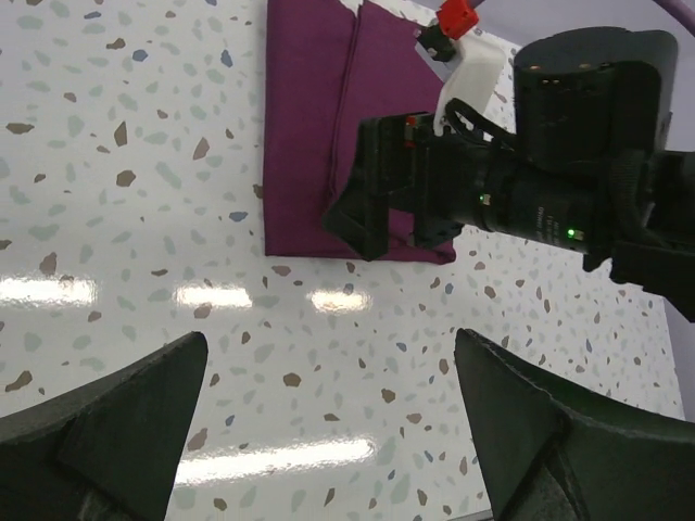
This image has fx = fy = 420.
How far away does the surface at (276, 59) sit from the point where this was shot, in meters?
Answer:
Measured from the camera, the surface at (276, 59) is 0.470 m away.
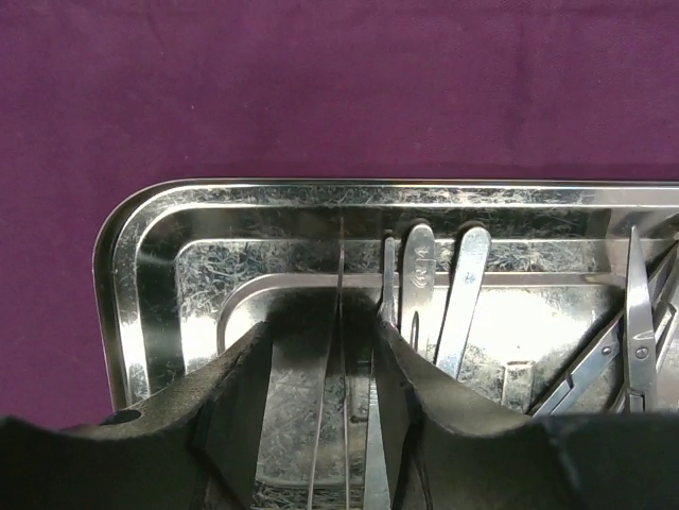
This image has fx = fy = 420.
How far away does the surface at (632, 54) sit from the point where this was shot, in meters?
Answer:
Measured from the camera, the surface at (632, 54) is 0.131 m away.
